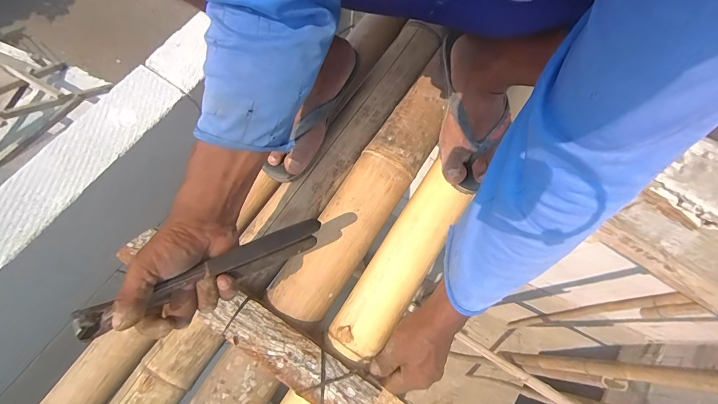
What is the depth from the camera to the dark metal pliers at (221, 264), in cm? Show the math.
Edge pixels: (73, 330), (316, 232)
Real size across the line of sight ≈ 25.2 cm
Size in the image = √((316 - 73)² + (330 - 232)²) = 262 px
Focal length ≈ 360 px
Depth = focal length · real size / size in the image = 360 · 25.2 / 262 = 34.6 cm
